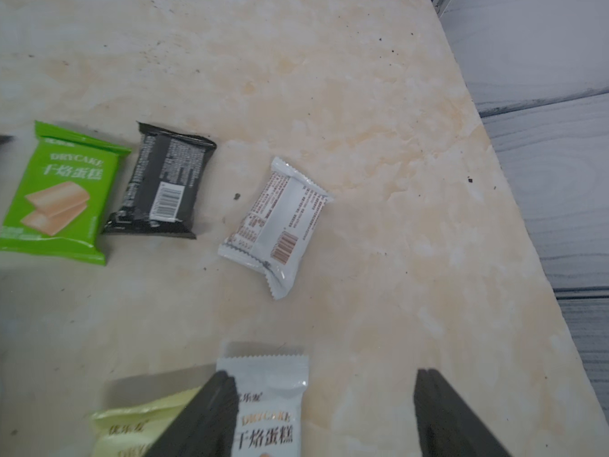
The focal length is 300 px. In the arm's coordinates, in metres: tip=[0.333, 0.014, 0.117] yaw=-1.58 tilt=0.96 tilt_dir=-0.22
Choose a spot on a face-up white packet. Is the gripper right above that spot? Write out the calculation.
Face-up white packet: pixel (277, 402)
Going straight down, the gripper lands at: (282, 367)
Error right in the picture ~ -0.002 m
Error up in the picture ~ -0.016 m
Picture right, in the arm's axes = (cos(yaw), sin(yaw)) = (cos(-1.58), sin(-1.58)) = (-0.009, -1.000)
Picture up, in the arm's axes = (-sin(yaw), cos(yaw)) = (1.000, -0.009)
Move = error right * picture right + error up * picture up = -0.002 * (-0.009, -1.000) + (-0.016) * (1.000, -0.009) = (-0.016, 0.002) m
Goal = tip + move = (0.333, 0.014) + (-0.016, 0.002) = (0.317, 0.016) m
Length of the move = sqrt((-0.016)**2 + 0.002**2) = 0.016 m
Lined up (within 0.02 m)? 0.016 < 0.02, so yes
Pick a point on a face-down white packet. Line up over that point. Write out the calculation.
Face-down white packet: pixel (277, 225)
Going straight down, the gripper lands at: (282, 367)
Error right in the picture ~ -0.011 m
Error up in the picture ~ 0.081 m
Picture right, in the arm's axes = (cos(yaw), sin(yaw)) = (cos(-1.58), sin(-1.58)) = (-0.009, -1.000)
Picture up, in the arm's axes = (-sin(yaw), cos(yaw)) = (1.000, -0.009)
Move = error right * picture right + error up * picture up = -0.011 * (-0.009, -1.000) + 0.081 * (1.000, -0.009) = (0.081, 0.010) m
Goal = tip + move = (0.333, 0.014) + (0.081, 0.010) = (0.414, 0.024) m
Length of the move = sqrt(0.081**2 + 0.010**2) = 0.082 m
Lined up before the move (within 0.02 m)? 0.082 >= 0.02, so no
